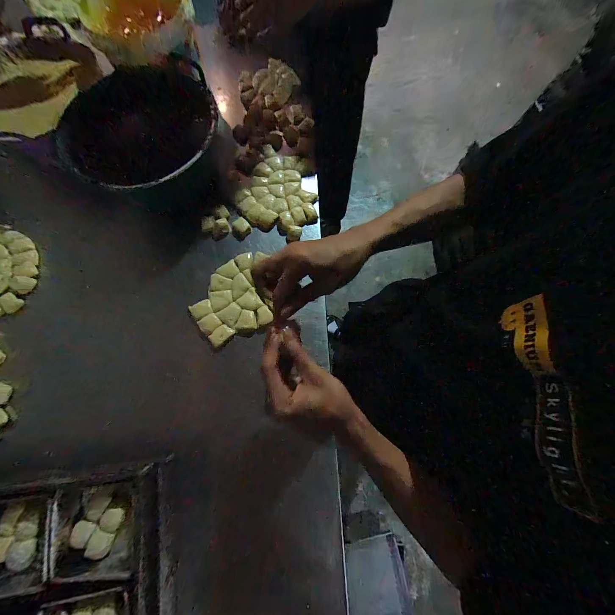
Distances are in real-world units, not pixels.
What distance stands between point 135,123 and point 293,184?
15.60 inches

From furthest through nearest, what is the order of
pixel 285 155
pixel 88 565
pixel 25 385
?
1. pixel 285 155
2. pixel 25 385
3. pixel 88 565

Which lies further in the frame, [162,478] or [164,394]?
[164,394]

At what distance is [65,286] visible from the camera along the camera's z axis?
1.754ft

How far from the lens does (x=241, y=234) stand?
0.58 meters

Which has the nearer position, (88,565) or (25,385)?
(88,565)

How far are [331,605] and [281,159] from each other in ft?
2.93

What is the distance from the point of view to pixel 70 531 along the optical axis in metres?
0.37

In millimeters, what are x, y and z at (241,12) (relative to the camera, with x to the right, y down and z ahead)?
(-158, -708, 626)

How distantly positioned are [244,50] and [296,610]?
50.86 inches

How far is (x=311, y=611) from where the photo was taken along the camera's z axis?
44.4 cm

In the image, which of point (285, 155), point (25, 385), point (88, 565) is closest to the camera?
point (88, 565)

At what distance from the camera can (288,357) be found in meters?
0.30

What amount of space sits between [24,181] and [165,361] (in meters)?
0.43

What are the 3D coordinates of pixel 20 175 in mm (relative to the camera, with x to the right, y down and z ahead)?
(-544, -251, 495)

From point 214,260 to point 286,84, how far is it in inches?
19.70

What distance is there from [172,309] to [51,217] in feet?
0.93

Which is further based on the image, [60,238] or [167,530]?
[60,238]

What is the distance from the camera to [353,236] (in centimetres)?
32.8

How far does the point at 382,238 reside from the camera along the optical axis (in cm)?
31.5

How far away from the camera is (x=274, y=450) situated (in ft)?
1.81

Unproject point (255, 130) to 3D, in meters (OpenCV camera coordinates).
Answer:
(-0.125, -0.426, 0.627)

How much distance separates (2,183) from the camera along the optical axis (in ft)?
1.63
